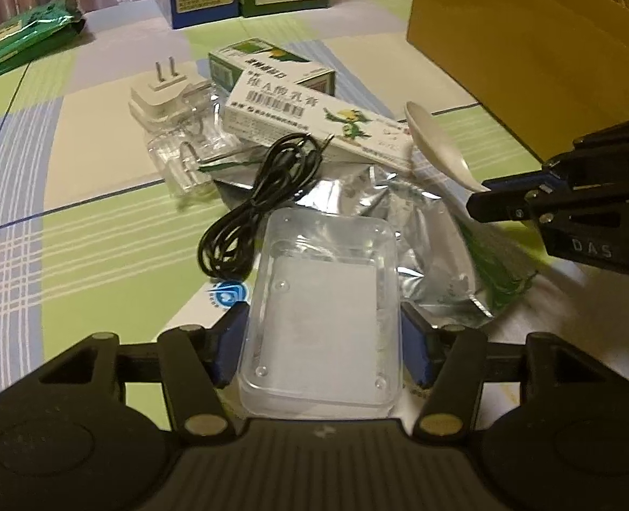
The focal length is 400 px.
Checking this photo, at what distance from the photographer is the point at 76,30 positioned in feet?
1.29

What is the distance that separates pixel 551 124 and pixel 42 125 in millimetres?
450

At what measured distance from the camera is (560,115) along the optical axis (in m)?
0.26

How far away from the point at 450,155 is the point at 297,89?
110 mm

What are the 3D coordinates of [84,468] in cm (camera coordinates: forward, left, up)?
(4.8, 3.5, -3.4)

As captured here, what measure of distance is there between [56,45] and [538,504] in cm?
58.9

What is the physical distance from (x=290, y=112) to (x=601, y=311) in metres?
0.24

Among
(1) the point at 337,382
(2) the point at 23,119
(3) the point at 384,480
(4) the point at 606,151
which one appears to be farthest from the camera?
(2) the point at 23,119

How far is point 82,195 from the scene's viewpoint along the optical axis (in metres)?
0.25

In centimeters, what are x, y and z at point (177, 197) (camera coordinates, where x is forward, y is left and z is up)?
(25.6, 9.2, 3.7)

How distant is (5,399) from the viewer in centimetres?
5.7

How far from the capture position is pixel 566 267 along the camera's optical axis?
0.763ft

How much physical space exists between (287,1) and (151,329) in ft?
1.49

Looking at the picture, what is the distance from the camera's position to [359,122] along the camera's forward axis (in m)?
0.25

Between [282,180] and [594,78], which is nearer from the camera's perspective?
[282,180]

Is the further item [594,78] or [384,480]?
[594,78]

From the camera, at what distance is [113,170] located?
0.27 meters

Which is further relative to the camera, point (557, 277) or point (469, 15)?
point (469, 15)

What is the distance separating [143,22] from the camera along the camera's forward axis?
0.44 metres

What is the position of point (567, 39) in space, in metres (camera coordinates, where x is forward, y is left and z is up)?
(0.223, -0.189, 0.156)

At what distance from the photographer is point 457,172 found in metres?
0.21

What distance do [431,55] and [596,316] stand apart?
328 mm

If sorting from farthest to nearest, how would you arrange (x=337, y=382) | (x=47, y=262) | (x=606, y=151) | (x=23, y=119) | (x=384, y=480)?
(x=23, y=119) > (x=47, y=262) > (x=606, y=151) > (x=337, y=382) > (x=384, y=480)
